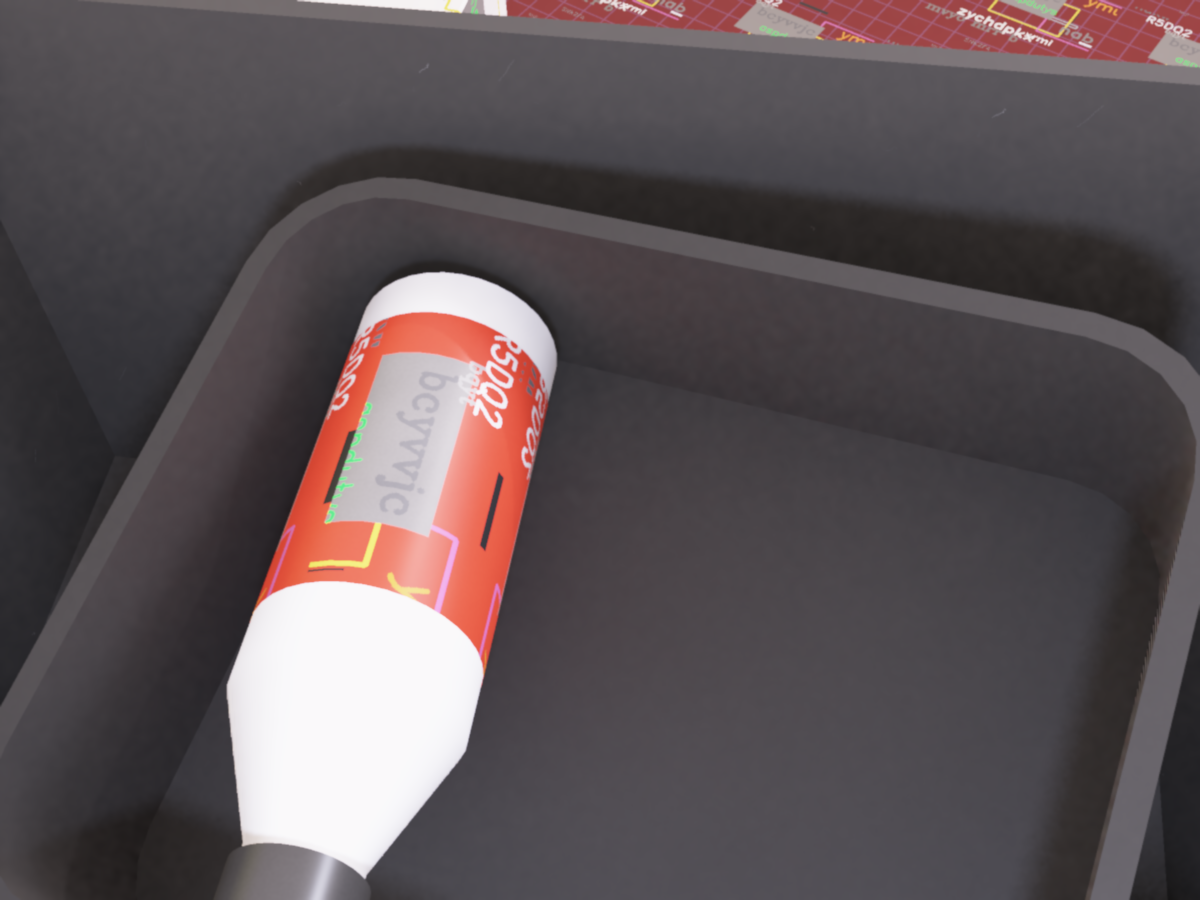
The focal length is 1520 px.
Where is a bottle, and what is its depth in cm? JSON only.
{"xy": [385, 586], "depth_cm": 32.7}
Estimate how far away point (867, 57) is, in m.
0.38
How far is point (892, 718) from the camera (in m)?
0.37
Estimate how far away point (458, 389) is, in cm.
36.8
